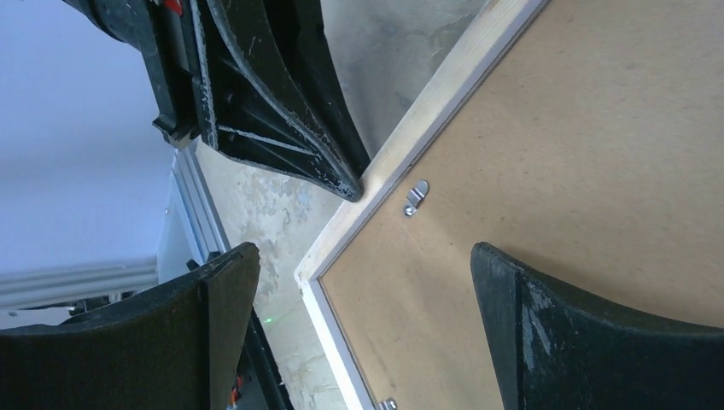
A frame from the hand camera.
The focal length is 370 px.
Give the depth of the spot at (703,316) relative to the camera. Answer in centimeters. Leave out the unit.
10.9
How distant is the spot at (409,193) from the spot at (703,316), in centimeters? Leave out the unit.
12.1
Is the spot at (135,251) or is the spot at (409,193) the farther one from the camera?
spot at (135,251)
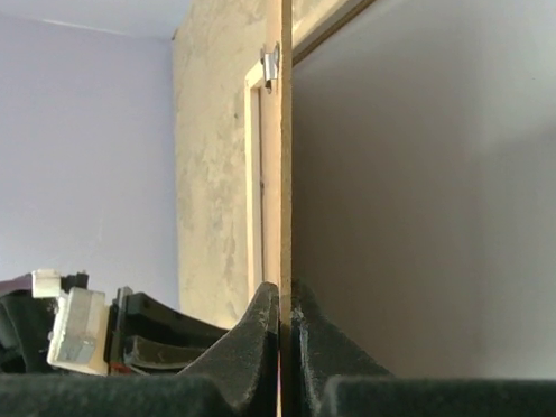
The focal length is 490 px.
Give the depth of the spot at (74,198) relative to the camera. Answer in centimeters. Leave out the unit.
80.0
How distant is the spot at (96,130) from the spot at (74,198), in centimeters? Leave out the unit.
12.2
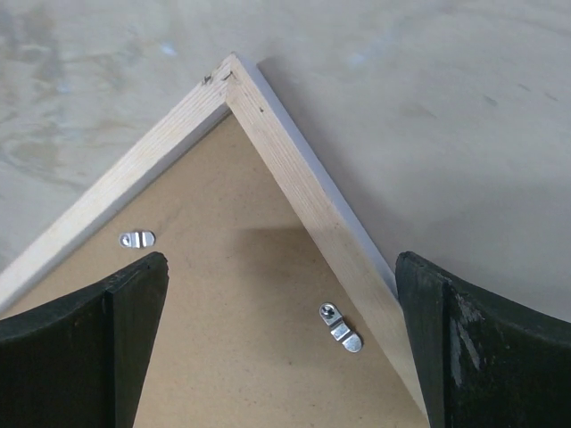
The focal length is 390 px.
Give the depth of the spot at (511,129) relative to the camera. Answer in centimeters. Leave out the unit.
14.3
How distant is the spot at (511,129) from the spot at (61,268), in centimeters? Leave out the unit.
24.0
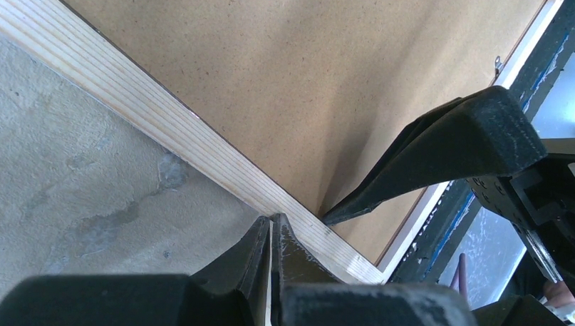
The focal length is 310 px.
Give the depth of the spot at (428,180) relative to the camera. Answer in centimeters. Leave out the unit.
11.4
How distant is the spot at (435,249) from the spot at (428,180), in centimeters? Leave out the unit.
26.9
